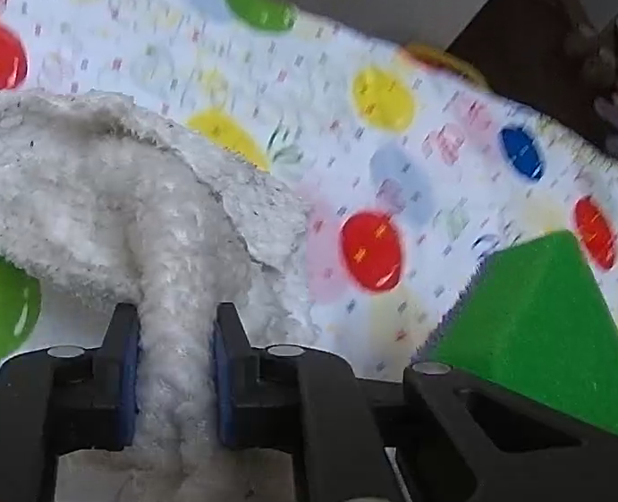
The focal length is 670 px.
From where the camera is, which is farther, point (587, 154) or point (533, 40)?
point (533, 40)

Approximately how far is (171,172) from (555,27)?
2.520 metres

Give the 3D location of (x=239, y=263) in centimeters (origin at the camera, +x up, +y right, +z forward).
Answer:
(-0.3, -1.6, 15.4)

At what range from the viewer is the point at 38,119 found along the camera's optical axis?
0.162m

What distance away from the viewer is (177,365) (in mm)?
126

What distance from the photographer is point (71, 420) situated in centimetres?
9.1

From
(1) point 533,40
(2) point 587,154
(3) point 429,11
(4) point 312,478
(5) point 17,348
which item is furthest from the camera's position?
(1) point 533,40

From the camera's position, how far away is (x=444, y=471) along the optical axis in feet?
0.263

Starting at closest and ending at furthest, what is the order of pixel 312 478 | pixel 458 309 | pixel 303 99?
pixel 312 478 < pixel 458 309 < pixel 303 99

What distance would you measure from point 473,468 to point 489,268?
0.127 metres

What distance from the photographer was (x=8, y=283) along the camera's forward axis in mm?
209

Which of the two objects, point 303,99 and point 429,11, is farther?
point 429,11

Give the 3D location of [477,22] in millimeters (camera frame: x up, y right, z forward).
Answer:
(701, 559, 2009)

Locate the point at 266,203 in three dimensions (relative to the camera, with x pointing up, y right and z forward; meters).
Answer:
(0.012, -0.011, 0.167)

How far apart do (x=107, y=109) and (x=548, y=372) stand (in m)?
0.131

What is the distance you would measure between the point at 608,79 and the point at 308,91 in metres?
2.223

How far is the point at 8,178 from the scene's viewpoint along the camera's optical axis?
0.524ft

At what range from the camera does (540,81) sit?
2040 mm

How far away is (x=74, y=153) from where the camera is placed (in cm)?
16.1

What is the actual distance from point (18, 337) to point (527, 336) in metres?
0.155

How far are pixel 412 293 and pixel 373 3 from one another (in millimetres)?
977

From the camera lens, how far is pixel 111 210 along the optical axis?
0.504 ft

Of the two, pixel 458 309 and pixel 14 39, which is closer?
pixel 458 309
